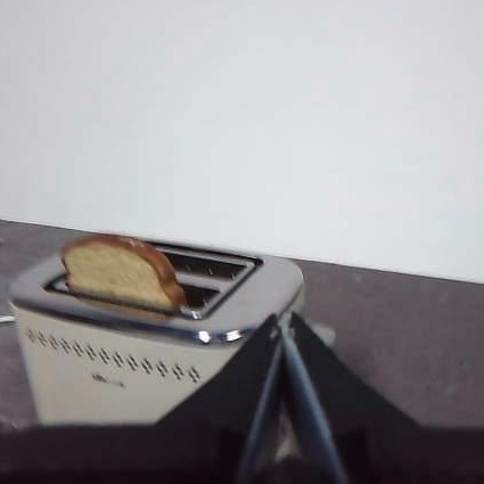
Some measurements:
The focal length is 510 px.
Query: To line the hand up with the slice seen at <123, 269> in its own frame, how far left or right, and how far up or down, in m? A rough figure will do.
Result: left 0.13; down 0.11
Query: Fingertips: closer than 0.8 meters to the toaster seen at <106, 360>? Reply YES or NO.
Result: YES
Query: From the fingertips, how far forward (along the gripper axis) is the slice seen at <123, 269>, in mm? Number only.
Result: 274
